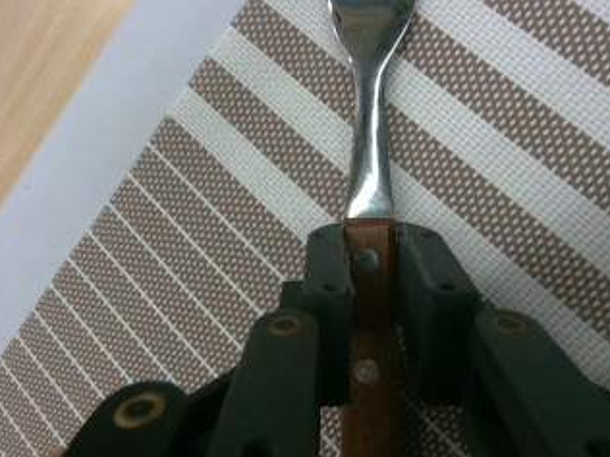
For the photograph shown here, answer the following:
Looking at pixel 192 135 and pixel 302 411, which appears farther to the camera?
pixel 192 135

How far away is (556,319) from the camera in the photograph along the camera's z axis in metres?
0.097

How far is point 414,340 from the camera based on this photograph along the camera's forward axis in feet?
0.260

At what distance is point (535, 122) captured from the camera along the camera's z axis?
101mm

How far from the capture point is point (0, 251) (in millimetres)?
168

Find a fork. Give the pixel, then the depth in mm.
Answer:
(369, 114), 99 mm

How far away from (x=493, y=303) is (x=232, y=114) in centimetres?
9.4

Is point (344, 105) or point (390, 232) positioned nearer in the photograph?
point (390, 232)

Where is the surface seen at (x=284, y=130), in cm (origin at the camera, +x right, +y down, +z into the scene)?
(-0.6, -2.9, 12.6)

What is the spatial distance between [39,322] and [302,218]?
10.9 centimetres

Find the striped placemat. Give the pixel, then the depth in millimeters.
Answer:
(543, 151), 100 millimeters

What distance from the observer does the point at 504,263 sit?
0.102 metres

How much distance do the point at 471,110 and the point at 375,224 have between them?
1.72 inches

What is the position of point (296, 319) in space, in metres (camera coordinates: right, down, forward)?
(-0.001, 0.015, 0.071)

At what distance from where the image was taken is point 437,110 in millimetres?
110

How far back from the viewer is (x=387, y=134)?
0.351 feet

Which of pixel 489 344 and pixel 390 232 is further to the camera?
pixel 390 232

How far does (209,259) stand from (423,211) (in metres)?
0.068

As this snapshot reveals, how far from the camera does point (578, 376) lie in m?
0.054
